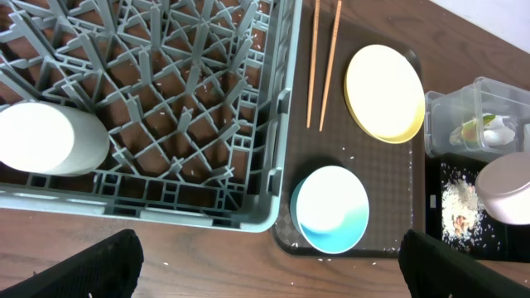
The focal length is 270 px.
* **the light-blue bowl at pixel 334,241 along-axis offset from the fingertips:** 222 mm
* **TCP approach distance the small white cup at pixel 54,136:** 134 mm
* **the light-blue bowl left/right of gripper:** Right
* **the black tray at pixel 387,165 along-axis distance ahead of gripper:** 348 mm
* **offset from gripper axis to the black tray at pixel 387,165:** Right by 215 mm / down by 166 mm
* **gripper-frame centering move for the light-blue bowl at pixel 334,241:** Right by 98 mm / down by 220 mm
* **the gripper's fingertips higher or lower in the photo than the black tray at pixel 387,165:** Lower
